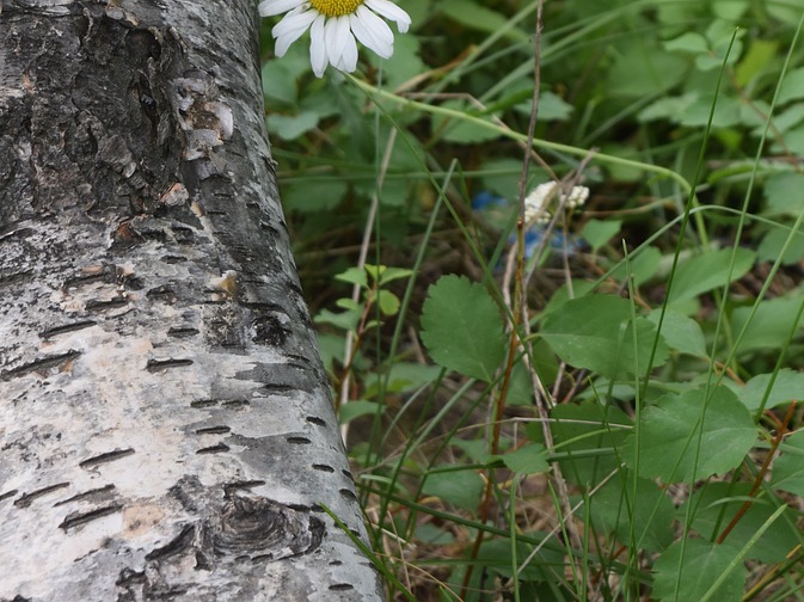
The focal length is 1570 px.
Along the viewing direction, how far away is the broad green leaf near 691,436? Report lengths in cm. -> about 38.3 centimeters
